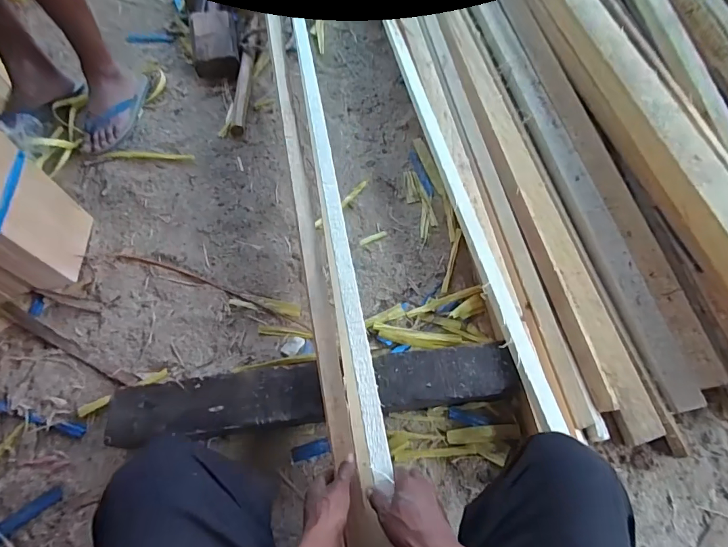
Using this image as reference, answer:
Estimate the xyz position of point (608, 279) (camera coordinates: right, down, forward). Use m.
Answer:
(0.498, 0.012, 0.829)

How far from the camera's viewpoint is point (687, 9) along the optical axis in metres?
1.047

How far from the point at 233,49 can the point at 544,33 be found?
848 mm

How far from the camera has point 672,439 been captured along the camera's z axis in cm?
70.0

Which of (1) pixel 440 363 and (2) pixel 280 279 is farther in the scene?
(2) pixel 280 279

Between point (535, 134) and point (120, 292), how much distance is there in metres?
1.009

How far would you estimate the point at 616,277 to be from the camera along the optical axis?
0.830 meters

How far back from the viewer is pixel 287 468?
699mm

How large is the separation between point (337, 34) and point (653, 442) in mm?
1270

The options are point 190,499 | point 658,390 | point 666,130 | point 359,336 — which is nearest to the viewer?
point 190,499

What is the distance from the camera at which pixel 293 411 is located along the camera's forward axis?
2.158 ft

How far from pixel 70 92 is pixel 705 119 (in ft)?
5.024

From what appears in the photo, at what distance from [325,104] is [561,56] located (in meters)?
0.619

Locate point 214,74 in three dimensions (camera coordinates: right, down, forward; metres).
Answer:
(-0.409, -0.544, 1.112)

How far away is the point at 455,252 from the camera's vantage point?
0.877 meters

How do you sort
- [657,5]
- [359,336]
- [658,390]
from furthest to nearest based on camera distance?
[657,5] → [658,390] → [359,336]

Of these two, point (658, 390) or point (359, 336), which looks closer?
point (359, 336)

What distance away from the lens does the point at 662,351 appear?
2.551 ft

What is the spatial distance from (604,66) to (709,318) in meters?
0.599

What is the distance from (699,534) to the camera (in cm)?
67.5

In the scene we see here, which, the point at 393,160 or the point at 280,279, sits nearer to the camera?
the point at 280,279

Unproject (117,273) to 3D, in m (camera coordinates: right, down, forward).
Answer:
(-0.520, 0.001, 0.858)

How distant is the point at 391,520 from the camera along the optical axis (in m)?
0.477
